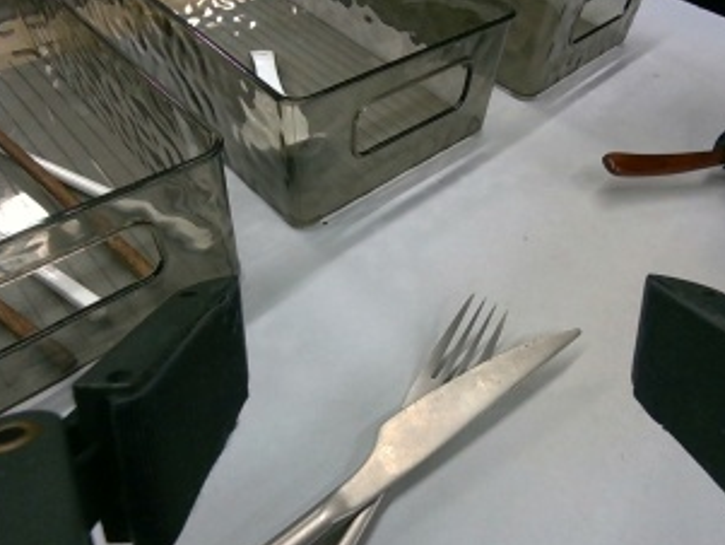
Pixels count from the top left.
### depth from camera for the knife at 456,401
8.0 inches.

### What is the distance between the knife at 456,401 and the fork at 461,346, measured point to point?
1.1 inches.

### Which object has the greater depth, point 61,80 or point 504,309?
Point 61,80.

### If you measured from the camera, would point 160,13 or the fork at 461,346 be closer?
The fork at 461,346.

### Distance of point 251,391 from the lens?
8.5 inches.

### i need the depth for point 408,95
13.5 inches.

